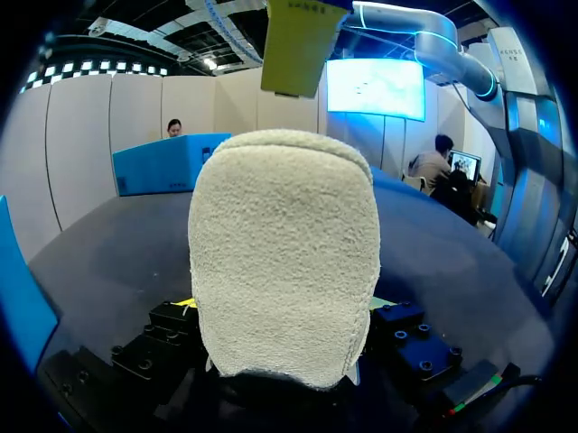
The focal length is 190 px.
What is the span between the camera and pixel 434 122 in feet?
4.865

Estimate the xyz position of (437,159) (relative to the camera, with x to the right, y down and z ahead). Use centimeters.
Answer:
(151.1, -62.2, 140.7)

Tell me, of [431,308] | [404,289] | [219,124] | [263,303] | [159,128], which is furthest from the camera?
[219,124]

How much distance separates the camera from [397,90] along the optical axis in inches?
49.95

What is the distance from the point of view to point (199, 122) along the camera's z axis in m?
2.233

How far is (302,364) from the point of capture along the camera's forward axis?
0.046m

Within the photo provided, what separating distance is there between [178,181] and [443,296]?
0.540 m

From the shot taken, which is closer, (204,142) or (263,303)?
(263,303)

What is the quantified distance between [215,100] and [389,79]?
2.301 meters

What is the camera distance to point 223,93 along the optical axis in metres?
2.183

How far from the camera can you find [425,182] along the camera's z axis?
1468mm

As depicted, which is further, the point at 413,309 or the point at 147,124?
the point at 147,124

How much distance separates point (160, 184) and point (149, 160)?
2.93 inches

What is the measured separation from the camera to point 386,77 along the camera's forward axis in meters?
1.270

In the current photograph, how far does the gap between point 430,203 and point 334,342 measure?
49.6 centimetres

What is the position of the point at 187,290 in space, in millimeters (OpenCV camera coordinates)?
(-91, 63, 150)

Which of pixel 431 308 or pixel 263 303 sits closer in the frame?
pixel 263 303

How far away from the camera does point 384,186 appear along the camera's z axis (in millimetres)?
500

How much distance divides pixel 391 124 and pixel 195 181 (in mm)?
2139

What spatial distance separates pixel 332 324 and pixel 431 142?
2410 mm

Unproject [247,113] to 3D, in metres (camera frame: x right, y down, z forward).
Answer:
(-0.539, -1.447, 2.234)

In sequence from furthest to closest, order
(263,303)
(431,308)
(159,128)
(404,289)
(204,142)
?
(159,128) → (204,142) → (404,289) → (431,308) → (263,303)

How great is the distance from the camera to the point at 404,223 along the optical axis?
0.925ft
